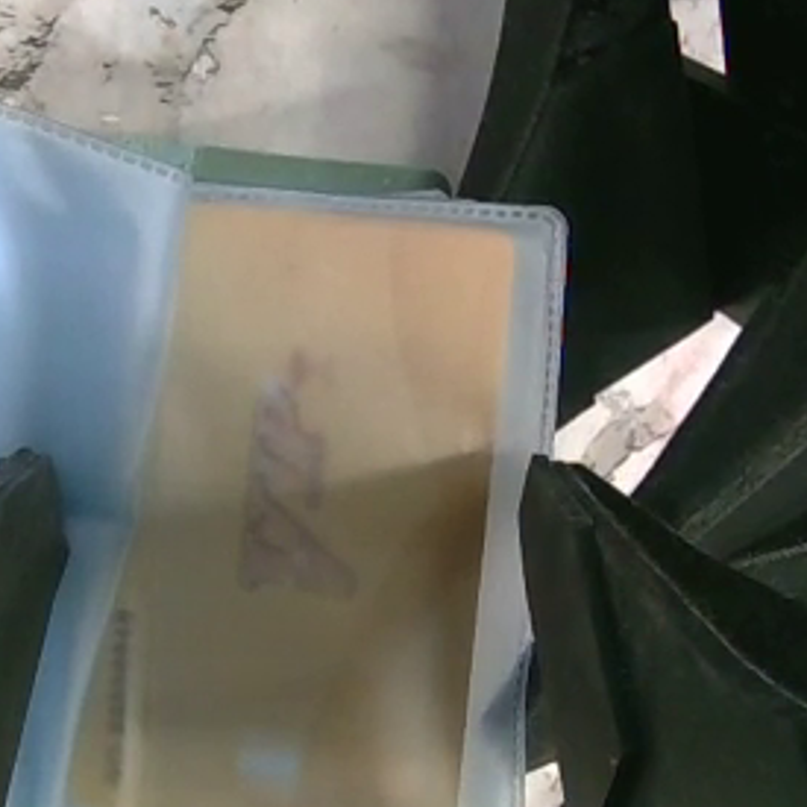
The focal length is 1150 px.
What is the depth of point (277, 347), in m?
0.155
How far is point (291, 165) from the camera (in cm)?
18.9
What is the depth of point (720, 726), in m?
0.084
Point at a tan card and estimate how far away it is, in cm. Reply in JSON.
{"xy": [283, 664], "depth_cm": 15.2}
